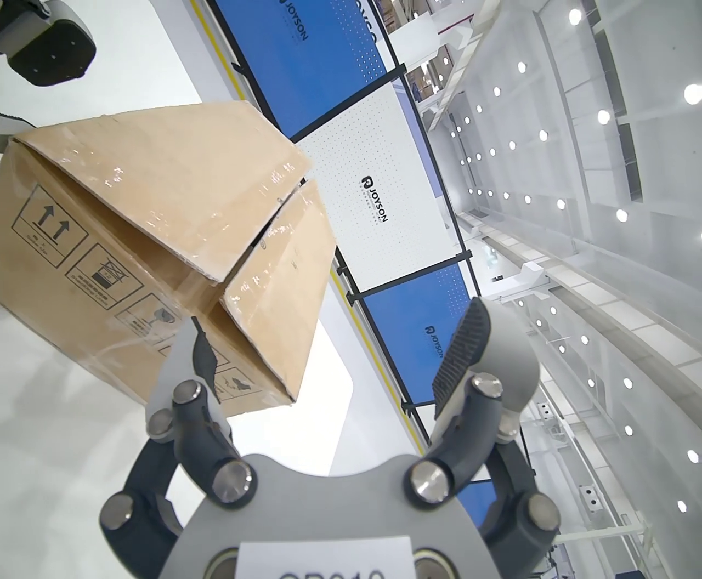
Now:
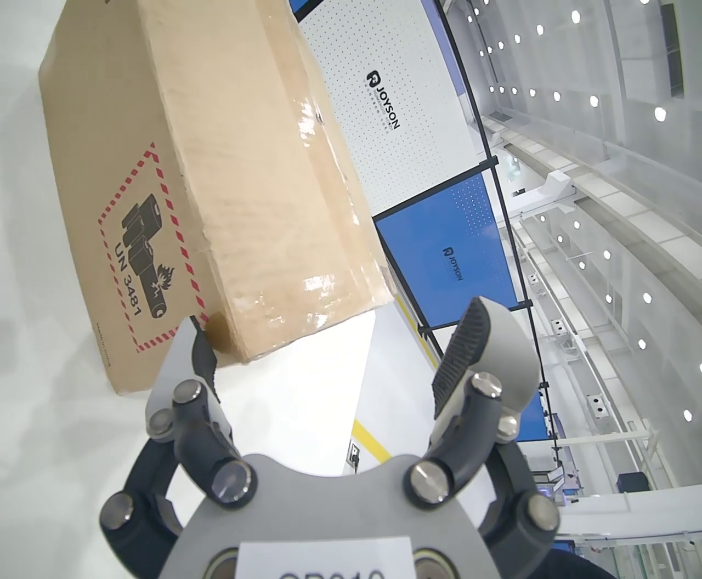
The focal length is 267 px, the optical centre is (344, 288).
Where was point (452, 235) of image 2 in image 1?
[434, 314]
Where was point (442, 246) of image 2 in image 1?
[424, 324]
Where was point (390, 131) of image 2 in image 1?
[379, 223]
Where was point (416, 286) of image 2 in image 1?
[400, 364]
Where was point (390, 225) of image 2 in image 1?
[377, 301]
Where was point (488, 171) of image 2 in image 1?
[463, 262]
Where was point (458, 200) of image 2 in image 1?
[439, 284]
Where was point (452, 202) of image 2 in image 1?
[434, 285]
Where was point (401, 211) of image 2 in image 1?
[386, 290]
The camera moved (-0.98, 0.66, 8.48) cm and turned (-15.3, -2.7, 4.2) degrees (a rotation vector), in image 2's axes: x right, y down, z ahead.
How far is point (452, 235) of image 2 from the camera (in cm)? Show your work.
In image 1: (434, 314)
Lens distortion: small
Without the rotation = (434, 314) rotated by (15.3, 2.7, -4.2) degrees = (449, 235)
Shift in x = 449 − 452 = -3 px, too small to triangulate
Estimated depth ≈ 253.5 cm
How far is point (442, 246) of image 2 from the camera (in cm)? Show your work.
In image 1: (424, 324)
Lens distortion: small
Without the rotation = (424, 324) rotated by (15.3, 2.7, -4.2) degrees = (438, 246)
Shift in x = 438 − 442 = -4 px, too small to triangulate
Estimated depth ≈ 263.0 cm
